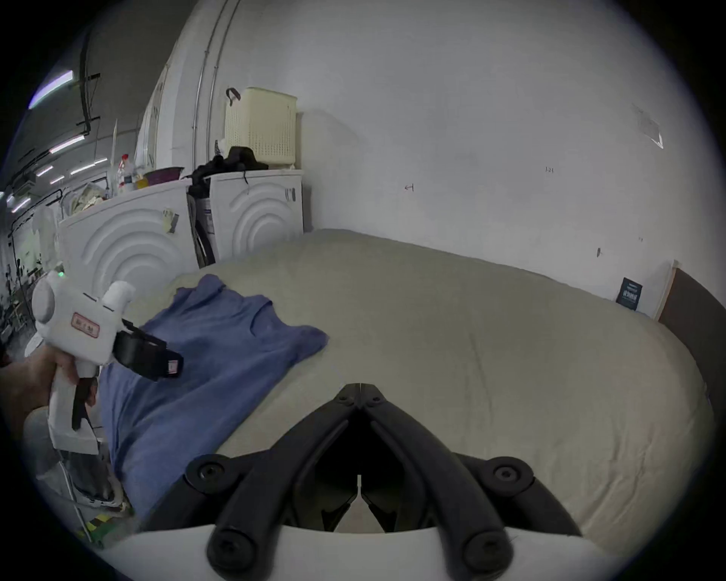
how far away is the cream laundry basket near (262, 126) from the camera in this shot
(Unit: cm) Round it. Approximately 82 centimetres
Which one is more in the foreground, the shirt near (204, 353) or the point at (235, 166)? The shirt near (204, 353)
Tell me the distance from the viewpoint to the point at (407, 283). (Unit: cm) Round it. Approximately 56 centimetres
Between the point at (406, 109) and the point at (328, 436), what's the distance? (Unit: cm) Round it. Approximately 117 centimetres
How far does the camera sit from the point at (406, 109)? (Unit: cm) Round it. Approximately 77 centimetres
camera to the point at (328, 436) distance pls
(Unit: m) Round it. Approximately 0.06 metres
